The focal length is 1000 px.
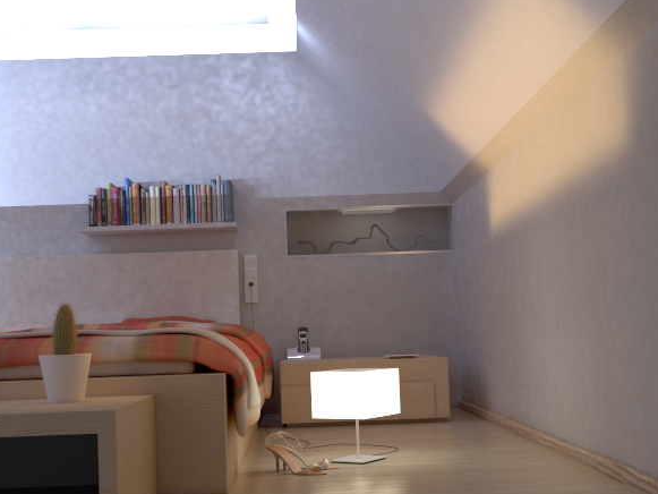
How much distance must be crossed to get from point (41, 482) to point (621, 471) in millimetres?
1694

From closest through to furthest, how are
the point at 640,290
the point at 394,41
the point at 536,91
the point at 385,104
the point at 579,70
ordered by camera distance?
the point at 640,290
the point at 579,70
the point at 536,91
the point at 394,41
the point at 385,104

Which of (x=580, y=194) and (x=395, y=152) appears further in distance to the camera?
(x=395, y=152)

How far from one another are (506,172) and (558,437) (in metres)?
1.32

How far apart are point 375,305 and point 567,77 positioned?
2932mm

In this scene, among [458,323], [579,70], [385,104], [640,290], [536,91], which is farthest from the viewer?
[458,323]

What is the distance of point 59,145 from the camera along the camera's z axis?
6.11 meters

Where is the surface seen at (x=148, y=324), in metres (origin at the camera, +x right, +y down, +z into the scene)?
(-0.90, 0.39, 4.98)

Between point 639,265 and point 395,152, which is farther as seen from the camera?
point 395,152

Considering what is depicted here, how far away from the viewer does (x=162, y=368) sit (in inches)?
124

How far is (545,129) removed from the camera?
3.82 meters

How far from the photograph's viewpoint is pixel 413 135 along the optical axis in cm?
556

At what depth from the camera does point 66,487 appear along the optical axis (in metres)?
2.84

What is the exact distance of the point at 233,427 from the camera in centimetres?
337

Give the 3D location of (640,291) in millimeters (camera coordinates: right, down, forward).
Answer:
(867, 125, 2802)

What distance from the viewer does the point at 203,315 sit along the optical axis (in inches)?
234

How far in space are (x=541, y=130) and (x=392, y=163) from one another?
2.33 meters

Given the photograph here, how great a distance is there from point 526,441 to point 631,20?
1.96m

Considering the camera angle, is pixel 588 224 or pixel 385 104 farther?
pixel 385 104

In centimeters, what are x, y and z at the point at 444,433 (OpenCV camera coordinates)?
(52, 84, 453)

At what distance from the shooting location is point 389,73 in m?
4.97

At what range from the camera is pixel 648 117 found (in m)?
2.71

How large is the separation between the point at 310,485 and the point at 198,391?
1.52 ft
